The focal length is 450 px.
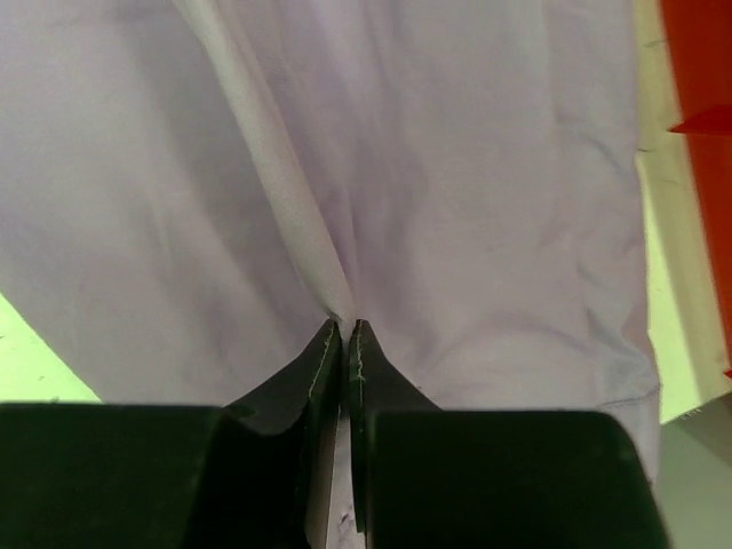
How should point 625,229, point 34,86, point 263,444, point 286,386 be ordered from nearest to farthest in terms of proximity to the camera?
point 263,444, point 286,386, point 34,86, point 625,229

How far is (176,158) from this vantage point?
0.18 metres

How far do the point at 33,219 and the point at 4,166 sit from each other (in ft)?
0.07

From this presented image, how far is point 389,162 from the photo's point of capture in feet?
0.62

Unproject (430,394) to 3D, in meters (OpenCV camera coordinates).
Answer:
(0.031, 0.055, 0.219)

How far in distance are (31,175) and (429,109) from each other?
16.2 cm

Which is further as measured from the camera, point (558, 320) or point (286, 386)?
point (558, 320)

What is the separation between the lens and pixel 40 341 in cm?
20.2

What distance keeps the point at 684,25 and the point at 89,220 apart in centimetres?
25.1

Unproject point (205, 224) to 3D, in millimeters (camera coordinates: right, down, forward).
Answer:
(-69, -24, 192)

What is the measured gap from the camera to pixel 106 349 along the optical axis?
0.21 m

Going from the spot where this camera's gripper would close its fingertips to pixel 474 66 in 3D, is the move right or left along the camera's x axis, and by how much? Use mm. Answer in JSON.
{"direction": "right", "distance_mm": 49}

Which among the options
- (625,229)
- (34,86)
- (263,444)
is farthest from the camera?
(625,229)

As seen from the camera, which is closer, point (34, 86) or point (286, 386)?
point (286, 386)

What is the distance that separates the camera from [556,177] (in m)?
0.19

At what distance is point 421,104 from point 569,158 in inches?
2.88

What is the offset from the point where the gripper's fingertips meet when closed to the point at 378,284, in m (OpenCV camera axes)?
(0.012, -0.015, 0.054)

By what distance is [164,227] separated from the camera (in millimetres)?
191

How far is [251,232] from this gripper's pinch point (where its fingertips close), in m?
0.07

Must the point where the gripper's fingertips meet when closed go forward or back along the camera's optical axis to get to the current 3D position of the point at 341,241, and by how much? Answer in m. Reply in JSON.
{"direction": "forward", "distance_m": 0.044}

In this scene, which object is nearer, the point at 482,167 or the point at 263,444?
the point at 263,444

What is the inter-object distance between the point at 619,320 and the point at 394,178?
0.13 metres

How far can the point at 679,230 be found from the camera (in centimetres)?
22.1

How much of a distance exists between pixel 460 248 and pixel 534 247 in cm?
3.5

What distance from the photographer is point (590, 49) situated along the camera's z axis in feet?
0.61

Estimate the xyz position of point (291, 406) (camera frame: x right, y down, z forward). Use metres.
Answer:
(-0.013, 0.022, 0.079)

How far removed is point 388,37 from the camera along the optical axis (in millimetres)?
169
